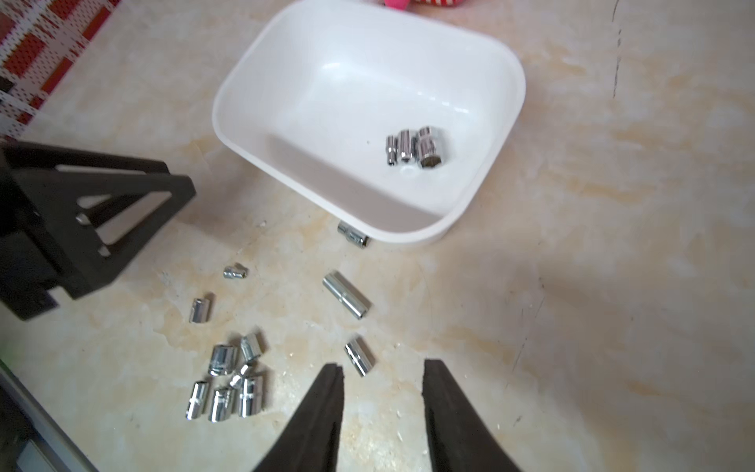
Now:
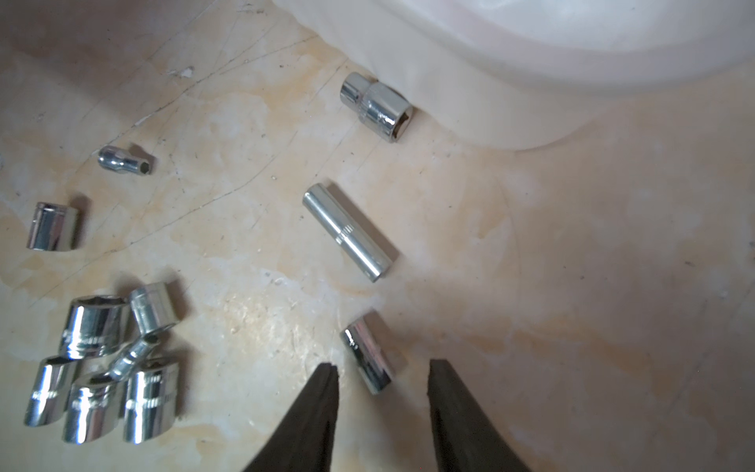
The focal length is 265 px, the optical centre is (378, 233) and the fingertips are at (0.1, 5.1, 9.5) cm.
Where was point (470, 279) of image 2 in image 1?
[407, 313]
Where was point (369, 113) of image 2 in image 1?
[350, 237]
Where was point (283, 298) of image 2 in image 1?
[315, 335]
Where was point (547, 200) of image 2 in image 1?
[440, 268]
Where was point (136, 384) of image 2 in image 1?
[243, 385]
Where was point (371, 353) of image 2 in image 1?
[360, 358]
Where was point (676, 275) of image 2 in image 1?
[506, 298]
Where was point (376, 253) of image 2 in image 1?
[359, 304]
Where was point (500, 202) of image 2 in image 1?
[418, 272]
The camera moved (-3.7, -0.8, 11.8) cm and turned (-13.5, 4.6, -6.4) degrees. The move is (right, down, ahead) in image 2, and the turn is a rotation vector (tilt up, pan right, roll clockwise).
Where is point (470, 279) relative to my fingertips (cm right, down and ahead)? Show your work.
Same point in image 1: (407, 313)
Lens distortion: small
Without the rotation = (407, 313) rotated by (13.5, -4.6, 6.4) degrees = (380, 250)
Parallax in x = 380 − 470 = -90 px
Pixels from centre = 380 − 378 = 2 px
Depth = (focal length × move right − pixels from centre × move ahead) / parallax = (265 × (-3.7) − 2 × 11.8) / (-90) = (-980.5 − 23.6) / (-90) = -1004.1 / (-90) = 11.2 cm
Right of the camera = (x − centre x) × depth / focal length = (470 − 378) × 11.2 / 265 = 3.9 cm
Down from the camera = (y − centre y) × depth / focal length = (279 − 233) × 11.2 / 265 = 1.9 cm
From the fingertips = (right, down, depth) − fingertips = (3.9, 1.9, 11.2) − (0.1, 5.1, 9.5) = (3.8, -3.2, 1.7) cm
Would the fingertips close on that exact spot? no
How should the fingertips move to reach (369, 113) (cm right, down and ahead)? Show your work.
Same point in image 1: (350, 237)
Lens distortion: small, but non-square pixels can throw off triangulation
Depth by eye ≈ 11.1 cm
Right of the camera ≈ -0.4 cm
Down from the camera ≈ -4.7 cm
From the fingertips = (right, down, depth) − fingertips = (-0.4, -4.7, 11.1) − (0.1, 5.1, 9.5) = (-0.5, -9.8, 1.6) cm
Would the fingertips close on that exact spot? no
